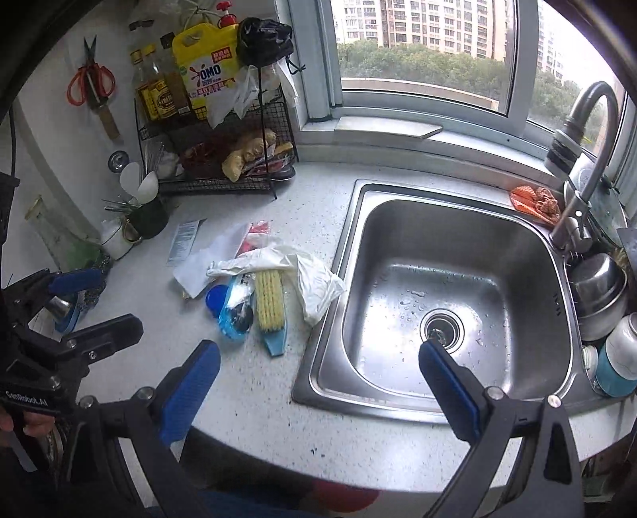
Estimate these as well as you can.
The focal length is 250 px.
distance from point (295, 185) to point (257, 314)?
a) 199.6 cm b) 28.9 cm c) 104.8 cm d) 55.0 cm
b
What distance separates point (375, 81) from the camera?
a) 43.1 cm b) 63.5 cm
a
Point (385, 72) is how far from the camera?
a) 28.4 cm b) 40.6 cm c) 19.9 cm d) 14.0 cm
b
What's the distance from my viewpoint to point (295, 185)?
a) 22.6 cm b) 47.8 cm
b
How far is point (203, 250) from where the picture was taken?
a) 39.3 cm b) 22.0 cm
a
Find the distance between point (452, 154) and the camera.
a) 19.3 cm b) 41.9 cm c) 28.5 cm
b
